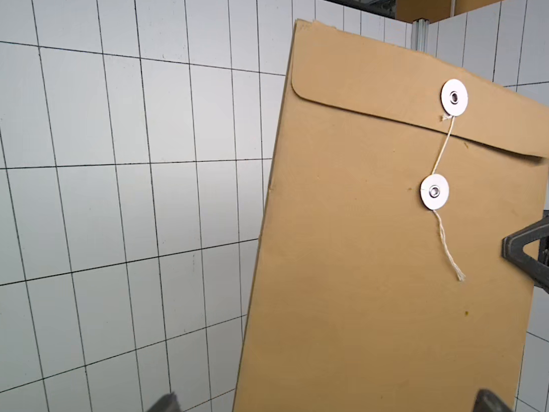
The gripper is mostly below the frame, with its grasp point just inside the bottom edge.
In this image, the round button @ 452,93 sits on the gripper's right.
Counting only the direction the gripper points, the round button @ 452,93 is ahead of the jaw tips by 195 mm.
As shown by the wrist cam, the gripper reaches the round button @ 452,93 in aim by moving up.
